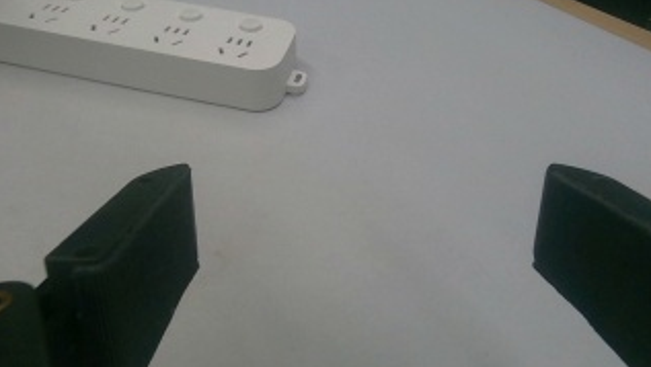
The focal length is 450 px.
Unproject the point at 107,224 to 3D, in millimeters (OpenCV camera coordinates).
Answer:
(-35, 7, 72)

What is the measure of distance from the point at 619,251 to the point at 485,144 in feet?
0.704

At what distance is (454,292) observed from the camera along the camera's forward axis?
206 mm

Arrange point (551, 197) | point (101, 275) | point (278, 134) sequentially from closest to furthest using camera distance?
1. point (101, 275)
2. point (551, 197)
3. point (278, 134)

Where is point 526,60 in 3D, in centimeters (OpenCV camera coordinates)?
(16.7, -10.2, 36.7)

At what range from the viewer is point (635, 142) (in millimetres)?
304

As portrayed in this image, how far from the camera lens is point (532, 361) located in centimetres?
18.8

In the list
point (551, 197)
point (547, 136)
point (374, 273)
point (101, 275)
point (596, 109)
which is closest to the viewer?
point (101, 275)

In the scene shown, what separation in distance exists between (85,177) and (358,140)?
0.152 metres

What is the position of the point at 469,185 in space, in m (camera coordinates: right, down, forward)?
(0.082, 0.001, 0.256)

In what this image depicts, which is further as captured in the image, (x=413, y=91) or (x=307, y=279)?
(x=413, y=91)

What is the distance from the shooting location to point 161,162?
23.9 centimetres

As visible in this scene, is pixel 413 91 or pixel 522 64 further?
pixel 522 64

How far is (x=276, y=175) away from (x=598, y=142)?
217mm

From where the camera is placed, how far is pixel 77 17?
0.277 meters

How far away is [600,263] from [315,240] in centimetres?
14.5

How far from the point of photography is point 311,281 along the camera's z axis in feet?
0.659

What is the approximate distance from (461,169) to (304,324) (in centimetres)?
13.5

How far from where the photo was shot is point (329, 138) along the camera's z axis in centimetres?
27.0

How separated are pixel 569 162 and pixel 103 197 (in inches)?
10.63

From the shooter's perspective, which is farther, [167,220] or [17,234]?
[17,234]

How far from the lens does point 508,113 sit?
311 millimetres

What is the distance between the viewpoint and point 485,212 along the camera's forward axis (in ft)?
0.798
